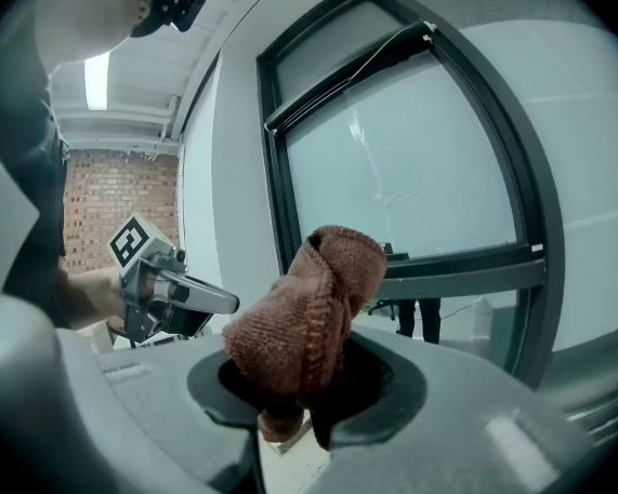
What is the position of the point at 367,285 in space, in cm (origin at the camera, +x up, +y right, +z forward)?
(-1.9, 2.8, 7.5)

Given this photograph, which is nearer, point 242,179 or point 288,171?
point 242,179

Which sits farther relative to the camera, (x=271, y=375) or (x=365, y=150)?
(x=365, y=150)

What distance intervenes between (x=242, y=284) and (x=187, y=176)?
98.4 centimetres

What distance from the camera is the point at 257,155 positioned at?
2.467 ft

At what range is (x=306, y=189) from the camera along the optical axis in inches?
29.31

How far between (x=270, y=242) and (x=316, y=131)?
22.83 inches

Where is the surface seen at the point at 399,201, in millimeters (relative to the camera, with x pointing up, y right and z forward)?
(151, 306, 497)

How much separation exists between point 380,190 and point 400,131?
234 mm

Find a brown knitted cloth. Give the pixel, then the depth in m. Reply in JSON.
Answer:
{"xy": [307, 314], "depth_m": 0.065}

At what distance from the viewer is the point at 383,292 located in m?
0.489

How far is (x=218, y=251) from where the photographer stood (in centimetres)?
56.6

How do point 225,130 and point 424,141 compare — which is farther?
point 225,130

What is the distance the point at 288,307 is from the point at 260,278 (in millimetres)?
657

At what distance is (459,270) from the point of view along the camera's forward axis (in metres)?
0.347

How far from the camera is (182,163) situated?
49.15 inches

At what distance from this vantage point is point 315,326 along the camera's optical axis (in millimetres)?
63

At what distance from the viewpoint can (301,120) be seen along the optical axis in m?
0.717
